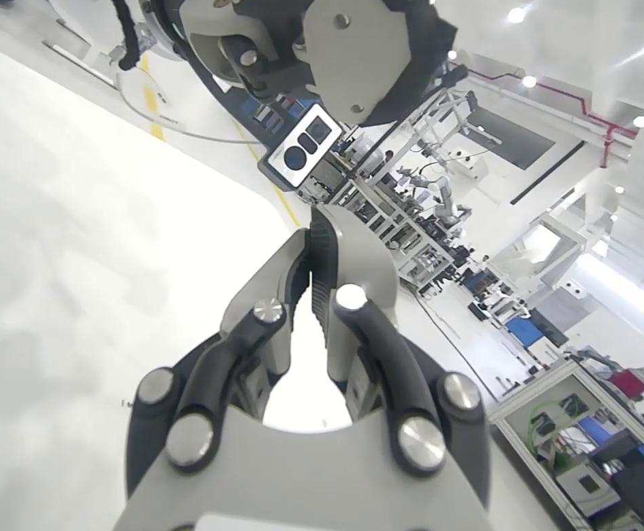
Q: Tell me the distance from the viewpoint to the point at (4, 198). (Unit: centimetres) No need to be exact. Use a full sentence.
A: The point at (4, 198) lies at roughly 24 cm from the camera.
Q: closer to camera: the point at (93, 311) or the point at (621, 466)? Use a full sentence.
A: For the point at (93, 311) versus the point at (621, 466), closer to the camera is the point at (93, 311).
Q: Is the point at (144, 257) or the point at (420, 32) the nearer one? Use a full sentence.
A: For the point at (144, 257) versus the point at (420, 32), closer to the camera is the point at (420, 32).
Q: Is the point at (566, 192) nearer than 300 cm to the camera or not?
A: no
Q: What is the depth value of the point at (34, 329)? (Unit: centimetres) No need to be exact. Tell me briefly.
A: The point at (34, 329) sits 20 cm from the camera.
